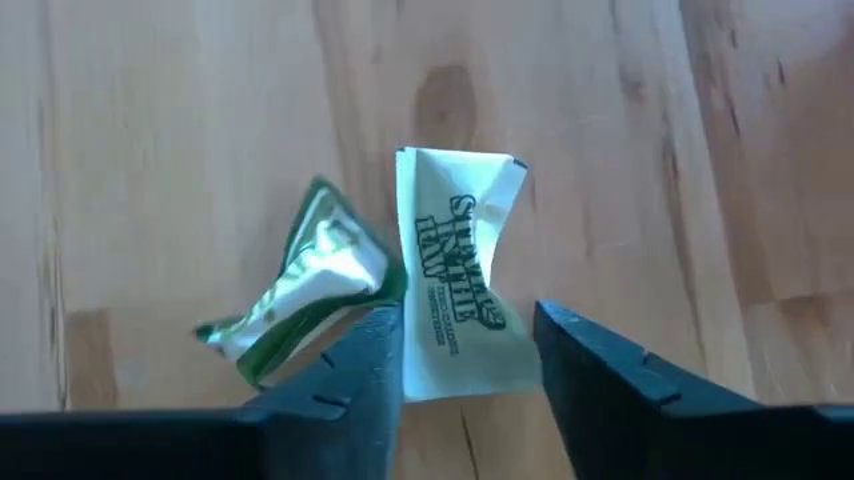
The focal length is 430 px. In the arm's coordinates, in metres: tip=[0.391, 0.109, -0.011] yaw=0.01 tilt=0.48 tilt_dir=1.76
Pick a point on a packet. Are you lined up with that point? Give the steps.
Packet: pixel (470, 348)
Where the gripper would land: (472, 314)
Offset right in the picture ~ -0.001 m
Offset up in the picture ~ -0.007 m
Picture right, in the arm's axes = (cos(yaw), sin(yaw)) = (cos(0.01), sin(0.01)) = (1.000, 0.010)
Picture up, in the arm's axes = (-sin(yaw), cos(yaw)) = (-0.010, 1.000)
Move = offset right * picture right + offset up * picture up = -0.001 * (1.000, 0.010) + (-0.007) * (-0.010, 1.000) = (-0.001, -0.007) m
New position = tip + move = (0.391, 0.109) + (-0.001, -0.007) = (0.390, 0.102) m
Length of the move = sqrt((-0.001)**2 + (-0.007)**2) = 0.007 m
Lined up (within 0.02 m)? 0.007 < 0.02, so yes
